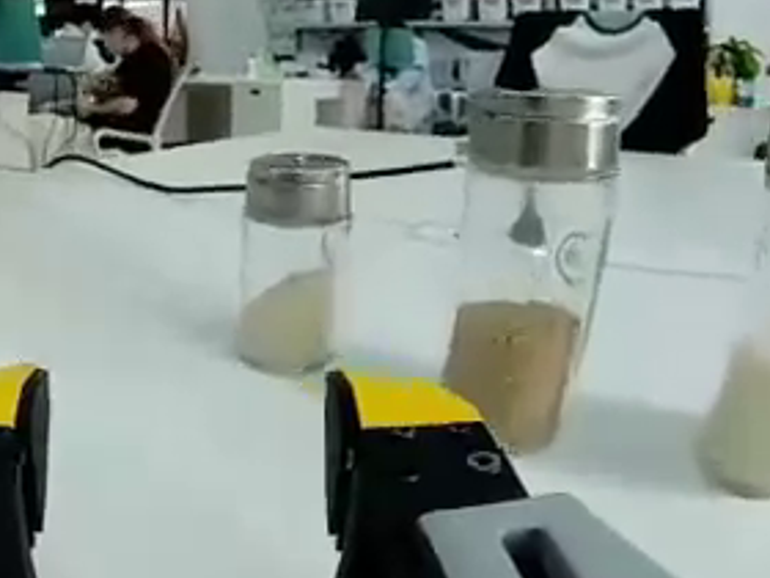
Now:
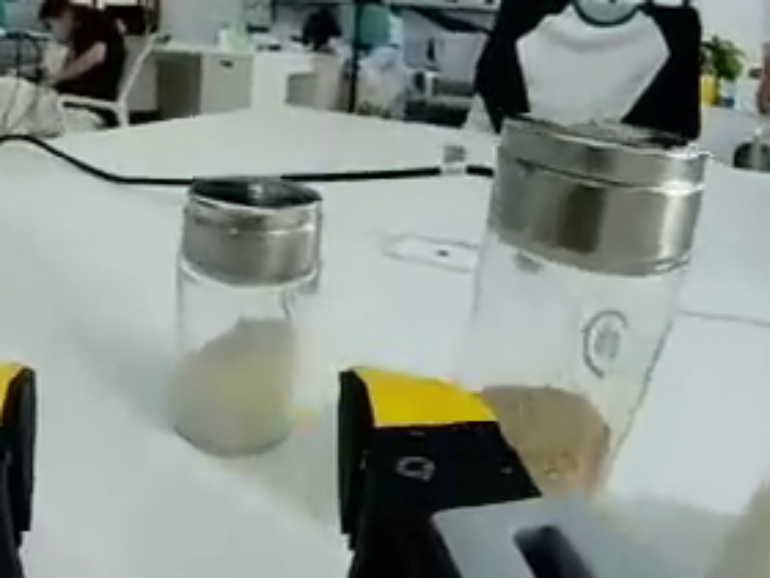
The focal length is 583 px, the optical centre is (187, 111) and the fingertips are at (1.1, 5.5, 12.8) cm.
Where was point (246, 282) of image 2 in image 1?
[293, 224]
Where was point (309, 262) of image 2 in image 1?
[343, 211]
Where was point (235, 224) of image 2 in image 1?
[282, 179]
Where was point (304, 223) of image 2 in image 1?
[336, 178]
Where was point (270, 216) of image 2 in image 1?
[309, 174]
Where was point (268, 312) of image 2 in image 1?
[311, 263]
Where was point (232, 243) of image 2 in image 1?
[281, 194]
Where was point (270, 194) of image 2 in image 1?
[308, 158]
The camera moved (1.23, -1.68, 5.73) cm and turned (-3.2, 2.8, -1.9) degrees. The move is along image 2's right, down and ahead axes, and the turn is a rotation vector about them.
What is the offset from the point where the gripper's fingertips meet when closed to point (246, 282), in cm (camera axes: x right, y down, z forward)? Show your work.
Match in image 1: (293, 224)
Lens distortion: small
Corrected for the turn = (293, 224) rotated by (3.2, -2.8, 1.9) degrees = (260, 193)
Parallax in y = 193 - 282 = -89 px
Pixels from centre = 193 - 111 = 82 px
Depth = (focal length * move down - pixels from centre * move ahead) / parallax = (583 * (-1.68) - 82 * 5.73) / (-89) = (-979.44 - 469.86) / (-89) = -1449.3 / (-89) = 16.3 cm
Right of the camera = (x - centre x) * depth / focal length = (246 - 187) * 16.3 / 583 = 1.6 cm
Down from the camera = (y - centre y) * depth / focal length = (282 - 111) * 16.3 / 583 = 4.8 cm
Offset = (right, down, depth) - fingertips = (1.6, 4.8, 16.3) - (1.1, 5.5, 12.8) = (0.5, -0.7, 3.5) cm
If I closed now, would that point be between the fingertips? no
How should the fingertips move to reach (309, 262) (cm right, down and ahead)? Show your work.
Match in image 1: (343, 211)
Lens distortion: small
Corrected for the turn = (343, 211) rotated by (3.2, -2.8, 1.9) degrees = (309, 181)
Parallax in y = 181 - 262 = -81 px
Pixels from centre = 181 - 111 = 70 px
Depth = (focal length * move down - pixels from centre * move ahead) / parallax = (583 * (-1.68) - 70 * 5.73) / (-81) = (-979.44 - 401.1) / (-81) = -1380.54 / (-81) = 17.0 cm
Right of the camera ~ 3.7 cm
Down from the camera ~ 4.6 cm
Offset = (right, down, depth) - fingertips = (3.7, 4.6, 17.0) - (1.1, 5.5, 12.8) = (2.6, -0.9, 4.2) cm
If I closed now, would that point be between the fingertips? no
